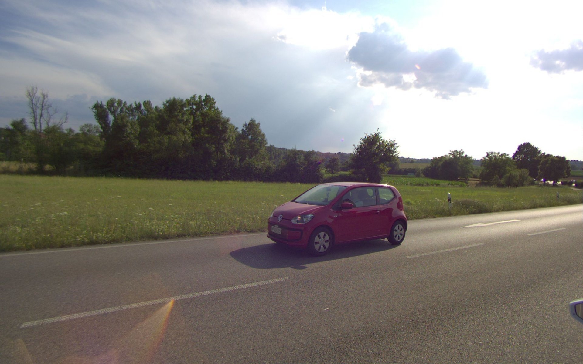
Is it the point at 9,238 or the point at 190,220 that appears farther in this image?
the point at 190,220

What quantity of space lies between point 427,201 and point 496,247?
1049cm

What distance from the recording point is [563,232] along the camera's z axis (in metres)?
9.48

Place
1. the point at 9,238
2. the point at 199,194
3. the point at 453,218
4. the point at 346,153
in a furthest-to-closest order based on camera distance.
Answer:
the point at 346,153
the point at 199,194
the point at 453,218
the point at 9,238

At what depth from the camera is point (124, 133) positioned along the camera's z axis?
137ft

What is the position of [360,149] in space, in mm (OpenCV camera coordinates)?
(11892, -5963, 53055)

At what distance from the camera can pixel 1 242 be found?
19.8ft

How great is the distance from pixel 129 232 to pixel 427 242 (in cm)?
729

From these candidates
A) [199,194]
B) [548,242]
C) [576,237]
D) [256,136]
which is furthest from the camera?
[256,136]

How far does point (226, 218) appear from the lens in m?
9.15

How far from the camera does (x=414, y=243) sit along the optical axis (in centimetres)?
724

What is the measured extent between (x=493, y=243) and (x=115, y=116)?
4217cm

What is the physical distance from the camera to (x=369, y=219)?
22.3 ft

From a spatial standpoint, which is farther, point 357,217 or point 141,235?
point 141,235

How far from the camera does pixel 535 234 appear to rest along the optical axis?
8.74 m

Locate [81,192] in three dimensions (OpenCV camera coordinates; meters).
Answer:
(-9.50, 0.34, 13.39)

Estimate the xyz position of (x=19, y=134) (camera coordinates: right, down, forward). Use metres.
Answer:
(-42.28, -7.41, 46.07)

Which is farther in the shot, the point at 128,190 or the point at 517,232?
the point at 128,190

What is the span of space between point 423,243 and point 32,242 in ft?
28.4

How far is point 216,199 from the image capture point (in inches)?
551

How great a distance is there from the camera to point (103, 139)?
38.1 metres

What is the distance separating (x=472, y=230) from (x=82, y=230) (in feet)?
35.6

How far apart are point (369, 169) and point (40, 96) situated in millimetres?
70081
